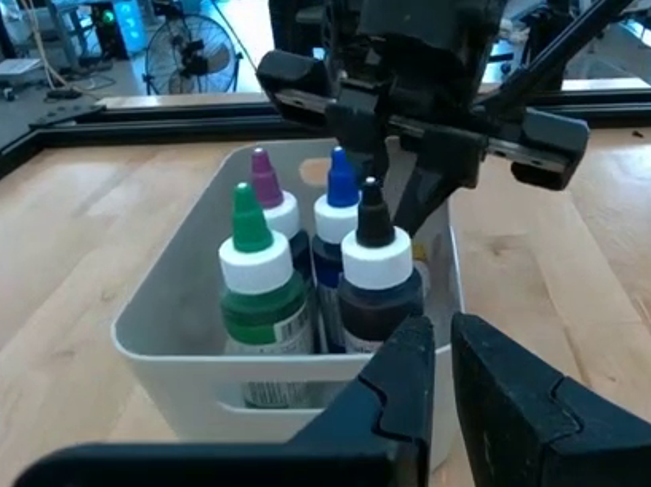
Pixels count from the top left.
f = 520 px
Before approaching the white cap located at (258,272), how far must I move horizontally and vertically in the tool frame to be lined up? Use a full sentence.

It's 5.9 cm left and 2.4 cm down in the gripper's frame.

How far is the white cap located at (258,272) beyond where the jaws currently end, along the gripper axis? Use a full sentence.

Projected onto the approach axis, the distance from the fingertips to the white cap located at (258,272) comes to 8.2 cm.

